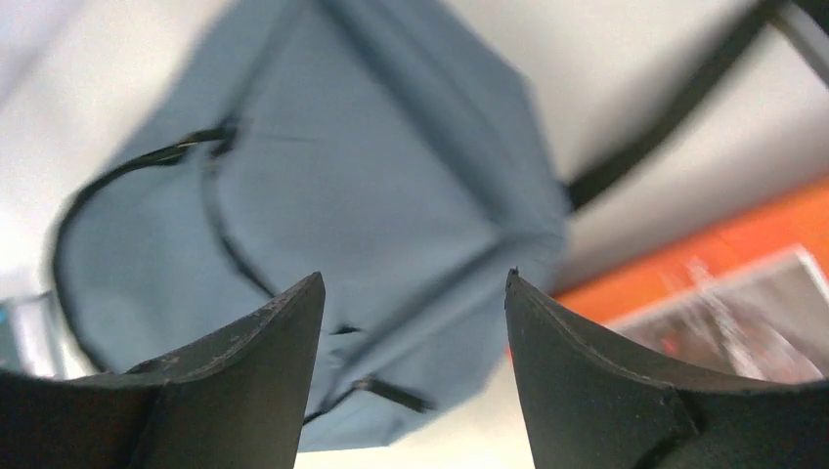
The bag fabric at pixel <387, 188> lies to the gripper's left.
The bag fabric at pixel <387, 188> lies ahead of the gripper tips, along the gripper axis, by 12 cm.
